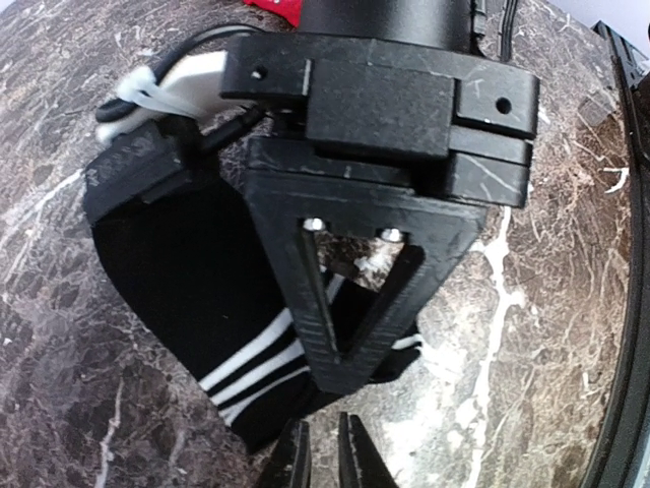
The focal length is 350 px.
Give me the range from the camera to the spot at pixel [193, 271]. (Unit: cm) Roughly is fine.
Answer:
Approx. 15 centimeters
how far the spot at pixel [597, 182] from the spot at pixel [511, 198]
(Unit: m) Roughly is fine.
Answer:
Approx. 0.22 meters
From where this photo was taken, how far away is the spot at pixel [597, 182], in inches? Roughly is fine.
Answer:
Approx. 8 inches
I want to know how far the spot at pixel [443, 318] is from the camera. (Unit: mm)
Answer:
Approx. 155 millimeters
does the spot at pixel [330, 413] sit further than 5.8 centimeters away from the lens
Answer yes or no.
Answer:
Yes
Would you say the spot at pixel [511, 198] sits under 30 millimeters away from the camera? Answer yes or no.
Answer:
No
